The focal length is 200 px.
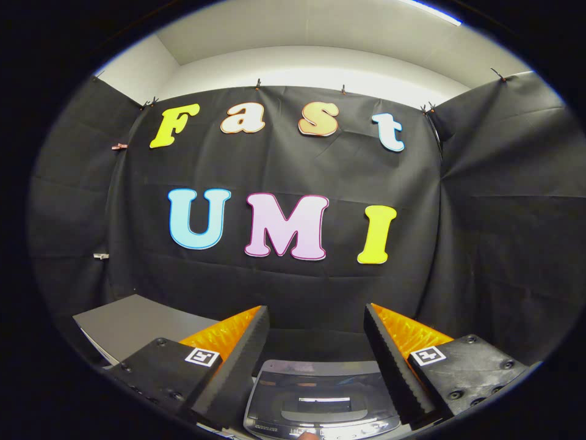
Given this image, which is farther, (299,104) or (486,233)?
(299,104)

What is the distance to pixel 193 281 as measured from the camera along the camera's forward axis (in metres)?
0.843

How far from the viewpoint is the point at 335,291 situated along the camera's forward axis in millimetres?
848

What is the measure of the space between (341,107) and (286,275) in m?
0.991

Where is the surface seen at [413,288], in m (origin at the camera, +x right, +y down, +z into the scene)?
(0.611, 0.409, 0.818)

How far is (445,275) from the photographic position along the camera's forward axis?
69.5 cm

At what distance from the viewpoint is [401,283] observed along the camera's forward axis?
2.715 ft

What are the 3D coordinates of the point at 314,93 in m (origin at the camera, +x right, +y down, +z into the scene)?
(0.082, -0.771, 0.833)

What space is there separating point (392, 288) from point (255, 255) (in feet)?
2.272

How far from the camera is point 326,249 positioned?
0.846m

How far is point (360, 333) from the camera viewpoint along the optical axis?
837mm

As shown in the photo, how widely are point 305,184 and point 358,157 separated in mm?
293

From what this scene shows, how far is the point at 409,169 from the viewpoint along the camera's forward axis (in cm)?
81.8

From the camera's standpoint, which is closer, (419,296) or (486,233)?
(486,233)

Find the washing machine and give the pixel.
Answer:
(320, 400)

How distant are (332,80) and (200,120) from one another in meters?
0.769

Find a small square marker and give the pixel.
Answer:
(202, 357)

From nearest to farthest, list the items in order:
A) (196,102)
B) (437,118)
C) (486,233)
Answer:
(486,233)
(437,118)
(196,102)

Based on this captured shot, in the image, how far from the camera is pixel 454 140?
627mm
